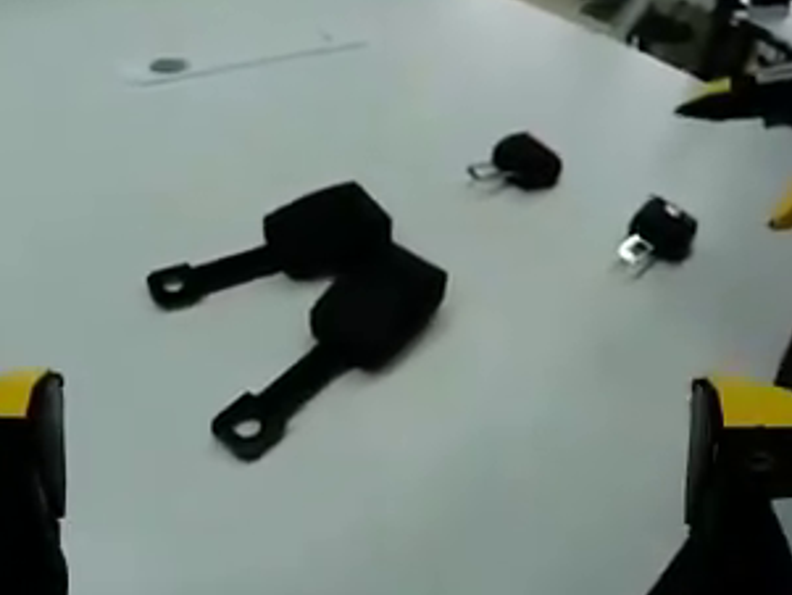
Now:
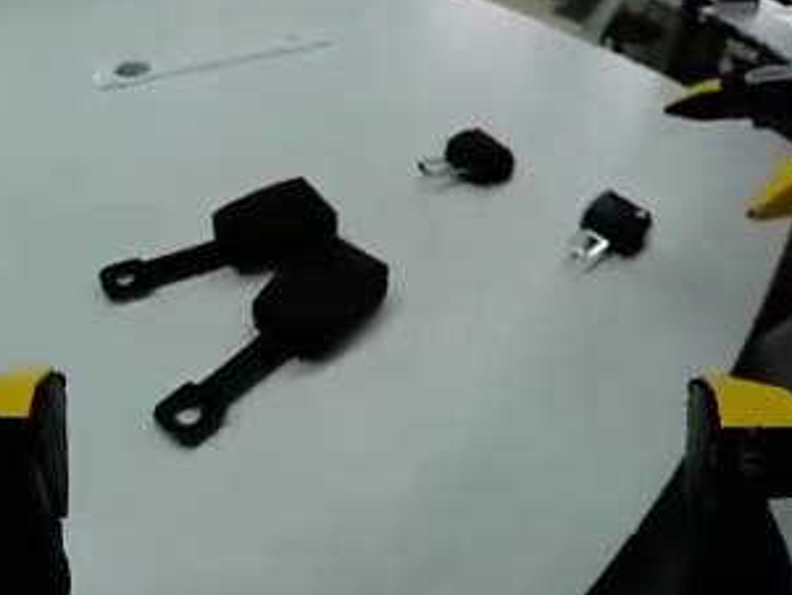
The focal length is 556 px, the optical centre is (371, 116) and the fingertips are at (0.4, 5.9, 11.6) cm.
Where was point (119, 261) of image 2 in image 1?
[167, 266]
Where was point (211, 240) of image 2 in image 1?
[263, 245]
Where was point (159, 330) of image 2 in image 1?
[211, 338]
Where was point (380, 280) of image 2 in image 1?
[438, 287]
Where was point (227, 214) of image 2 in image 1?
[279, 218]
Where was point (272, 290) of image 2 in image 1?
[330, 298]
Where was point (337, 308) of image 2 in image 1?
[396, 317]
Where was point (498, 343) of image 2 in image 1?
[554, 352]
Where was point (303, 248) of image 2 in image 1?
[360, 255]
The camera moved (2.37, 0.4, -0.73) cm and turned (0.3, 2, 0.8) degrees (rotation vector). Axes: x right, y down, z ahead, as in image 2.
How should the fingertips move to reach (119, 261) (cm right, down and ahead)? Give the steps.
Match in image 1: (167, 266)
Lens distortion: too large to triangulate
Estimated depth ≈ 32.3 cm
Right of the camera ≈ -16.2 cm
Down from the camera ≈ 9.3 cm
From the fingertips = (right, down, depth) − fingertips = (-16.2, 9.3, 32.3) − (0.4, 5.9, 11.6) = (-16.6, 3.4, 20.7) cm
If I closed now, would that point be between the fingertips? no
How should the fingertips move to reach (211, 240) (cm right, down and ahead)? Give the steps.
Match in image 1: (263, 245)
Lens distortion: too large to triangulate
Estimated depth ≈ 34.4 cm
Right of the camera ≈ -10.3 cm
Down from the camera ≈ 8.1 cm
From the fingertips = (right, down, depth) − fingertips = (-10.3, 8.1, 34.4) − (0.4, 5.9, 11.6) = (-10.7, 2.2, 22.8) cm
If I closed now, would that point be between the fingertips? no
